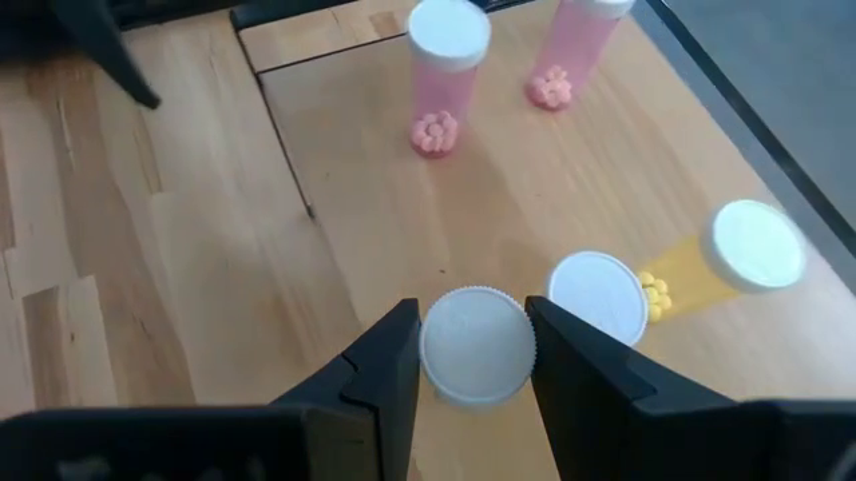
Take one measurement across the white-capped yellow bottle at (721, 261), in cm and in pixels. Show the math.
True size ≈ 2.2 cm
Opposite edges: (711, 221), (731, 297)
Size in pixels = √((731 - 711)² + (297 - 221)²) = 79 px
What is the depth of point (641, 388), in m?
0.062
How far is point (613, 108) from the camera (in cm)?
20.9
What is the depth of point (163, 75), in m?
0.364
